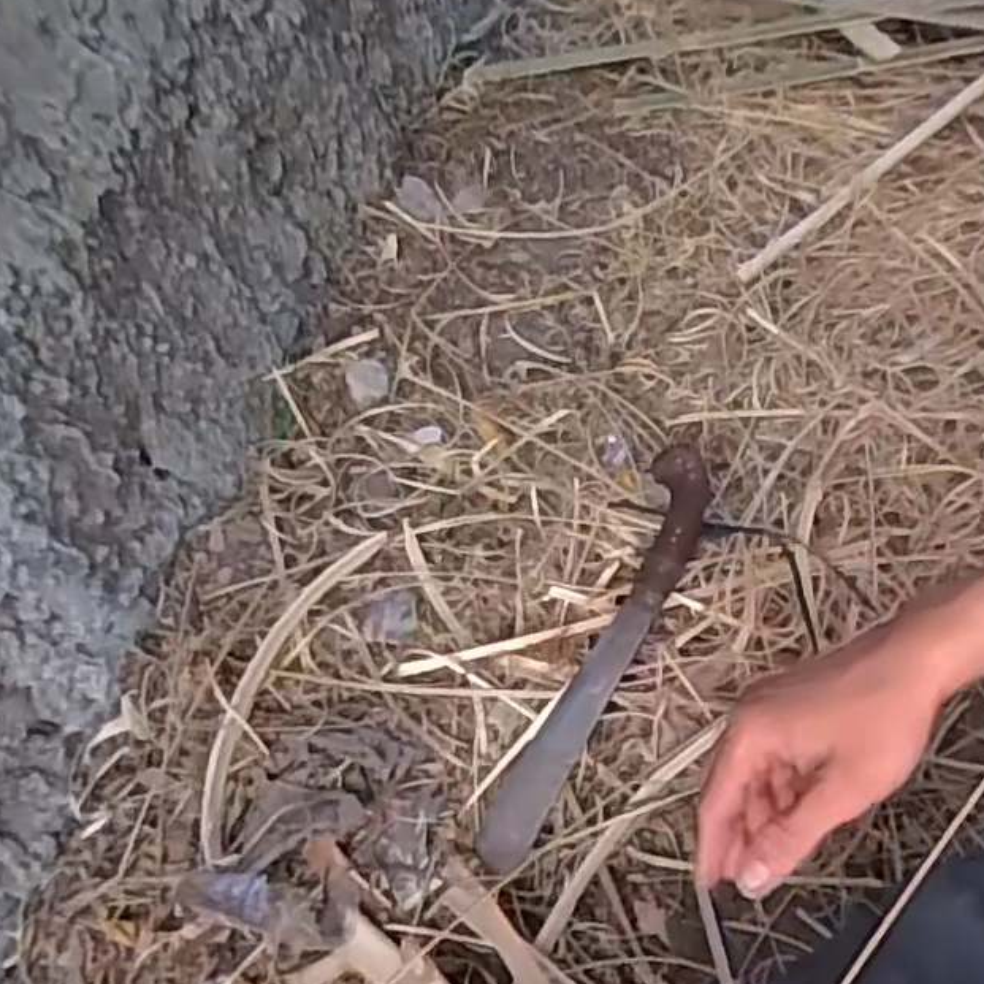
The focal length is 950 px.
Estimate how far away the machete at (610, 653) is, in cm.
83.6
